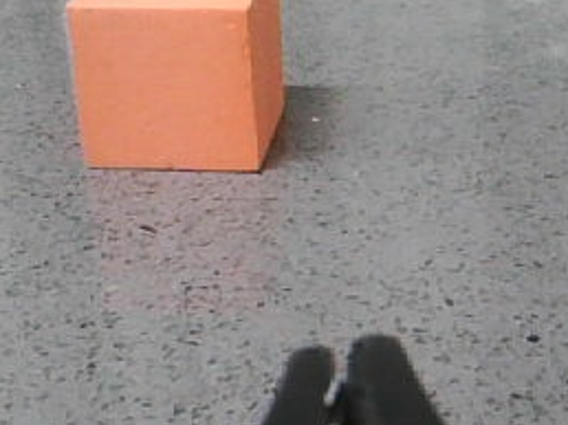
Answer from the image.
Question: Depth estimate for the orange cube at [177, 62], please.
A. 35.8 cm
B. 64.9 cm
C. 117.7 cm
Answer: A

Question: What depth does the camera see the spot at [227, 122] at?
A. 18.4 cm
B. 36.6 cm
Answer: B

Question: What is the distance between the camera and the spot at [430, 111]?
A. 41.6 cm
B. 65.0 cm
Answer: A

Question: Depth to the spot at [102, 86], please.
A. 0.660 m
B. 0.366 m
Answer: B

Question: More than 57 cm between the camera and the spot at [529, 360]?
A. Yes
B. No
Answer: B

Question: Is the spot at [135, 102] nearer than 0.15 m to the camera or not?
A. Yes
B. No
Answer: B

